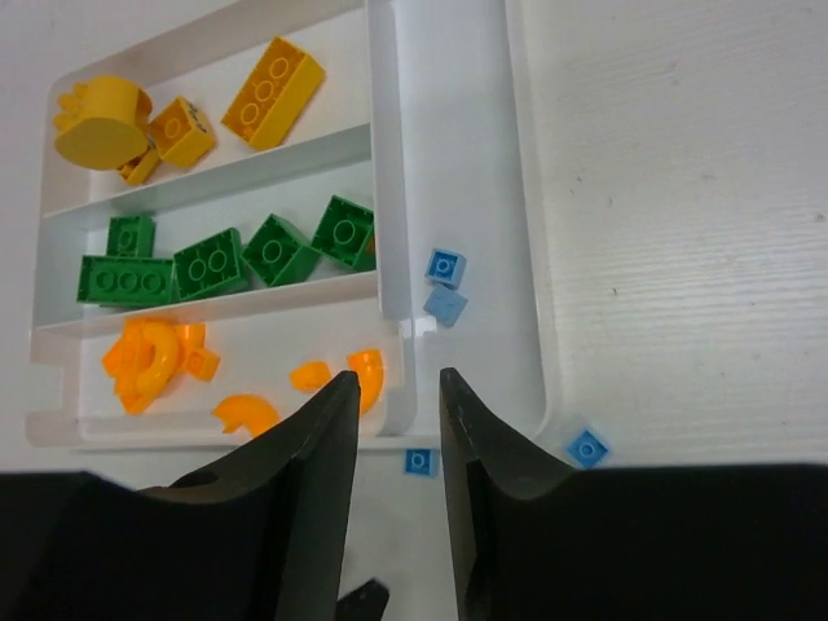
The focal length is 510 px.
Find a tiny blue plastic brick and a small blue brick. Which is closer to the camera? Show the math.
Tiny blue plastic brick: at (588, 449), depth ≈ 22.7 cm
Small blue brick: at (444, 303), depth ≈ 25.8 cm
Comparison: 22.7 < 25.8
Closer to the camera: tiny blue plastic brick
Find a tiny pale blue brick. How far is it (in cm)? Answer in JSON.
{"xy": [421, 459], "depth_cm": 25.3}
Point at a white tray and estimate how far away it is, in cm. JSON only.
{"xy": [406, 132], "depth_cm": 28.8}
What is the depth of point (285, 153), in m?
0.286
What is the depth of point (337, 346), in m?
0.286
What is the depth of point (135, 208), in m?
0.344
